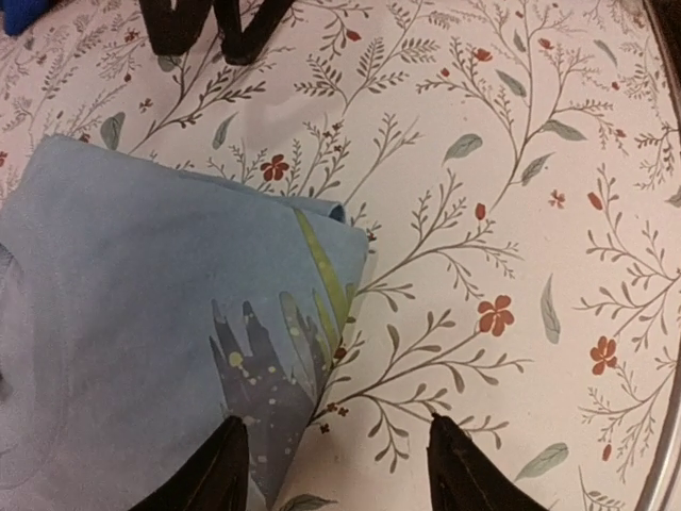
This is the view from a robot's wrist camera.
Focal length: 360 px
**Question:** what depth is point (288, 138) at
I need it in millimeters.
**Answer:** 175

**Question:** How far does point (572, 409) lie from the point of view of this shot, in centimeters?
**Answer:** 13.1

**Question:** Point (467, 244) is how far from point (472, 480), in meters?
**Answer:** 0.112

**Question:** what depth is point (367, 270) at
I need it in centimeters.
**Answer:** 15.5

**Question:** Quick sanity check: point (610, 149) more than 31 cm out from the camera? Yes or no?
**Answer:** No

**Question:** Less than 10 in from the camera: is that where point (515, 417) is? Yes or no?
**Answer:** Yes

